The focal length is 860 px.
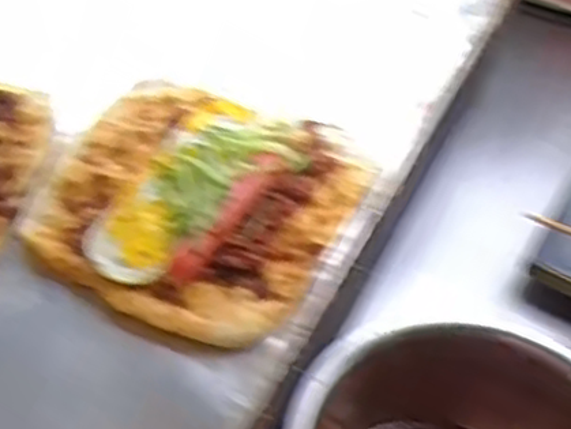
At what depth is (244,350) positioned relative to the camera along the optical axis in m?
0.48

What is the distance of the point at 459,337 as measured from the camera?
0.52 metres

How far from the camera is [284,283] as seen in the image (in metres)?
0.50

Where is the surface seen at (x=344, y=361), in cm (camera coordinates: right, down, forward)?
(3.3, 8.6, 51.4)

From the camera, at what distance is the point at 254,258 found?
508mm

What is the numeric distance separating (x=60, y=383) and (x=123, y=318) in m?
0.05

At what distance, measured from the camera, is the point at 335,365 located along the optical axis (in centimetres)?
51.2

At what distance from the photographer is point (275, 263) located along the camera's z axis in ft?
1.67

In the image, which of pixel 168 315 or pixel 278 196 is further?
pixel 278 196

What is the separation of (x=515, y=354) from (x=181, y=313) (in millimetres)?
191

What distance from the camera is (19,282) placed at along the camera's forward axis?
0.50 meters

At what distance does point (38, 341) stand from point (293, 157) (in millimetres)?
195

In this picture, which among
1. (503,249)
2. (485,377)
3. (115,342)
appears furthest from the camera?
(503,249)

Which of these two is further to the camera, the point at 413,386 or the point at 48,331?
the point at 413,386

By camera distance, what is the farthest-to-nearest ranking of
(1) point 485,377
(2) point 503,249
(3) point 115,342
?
(2) point 503,249 → (1) point 485,377 → (3) point 115,342

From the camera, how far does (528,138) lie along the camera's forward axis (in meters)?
0.77

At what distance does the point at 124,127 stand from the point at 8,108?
8.5 centimetres

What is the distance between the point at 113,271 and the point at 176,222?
0.05 metres

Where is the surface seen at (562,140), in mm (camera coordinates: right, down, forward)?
(224, -60, 775)

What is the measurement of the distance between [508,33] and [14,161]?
486 mm

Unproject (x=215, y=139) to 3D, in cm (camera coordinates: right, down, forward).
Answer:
(-4.5, -4.7, 55.3)

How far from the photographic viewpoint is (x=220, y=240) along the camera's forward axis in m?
0.51
